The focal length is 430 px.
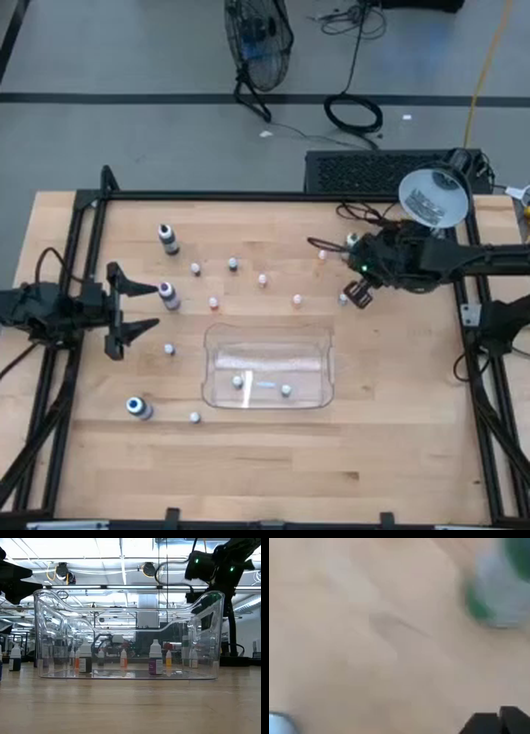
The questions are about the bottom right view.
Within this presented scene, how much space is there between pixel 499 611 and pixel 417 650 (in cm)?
4.0

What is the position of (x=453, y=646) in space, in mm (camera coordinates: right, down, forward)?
(24, 5, 188)

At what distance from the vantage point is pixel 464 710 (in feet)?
0.60

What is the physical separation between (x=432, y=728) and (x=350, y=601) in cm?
6.4

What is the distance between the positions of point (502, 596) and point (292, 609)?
88 millimetres

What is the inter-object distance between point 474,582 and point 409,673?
47 millimetres

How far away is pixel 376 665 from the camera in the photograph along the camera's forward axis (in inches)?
7.25

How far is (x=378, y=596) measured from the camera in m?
0.19

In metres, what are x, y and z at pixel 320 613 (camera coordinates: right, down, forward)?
(-0.032, -0.009, 0.187)

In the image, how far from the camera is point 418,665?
0.18 meters

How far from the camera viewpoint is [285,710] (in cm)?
17.9

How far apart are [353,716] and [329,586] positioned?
0.183 ft

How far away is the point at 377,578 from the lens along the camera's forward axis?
0.19 metres

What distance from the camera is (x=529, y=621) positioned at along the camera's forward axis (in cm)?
19.1

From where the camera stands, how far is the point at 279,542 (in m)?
0.19

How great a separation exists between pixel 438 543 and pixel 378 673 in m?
0.06

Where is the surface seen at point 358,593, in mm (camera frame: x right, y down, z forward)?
(-17, -18, 190)

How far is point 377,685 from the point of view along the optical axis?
183mm
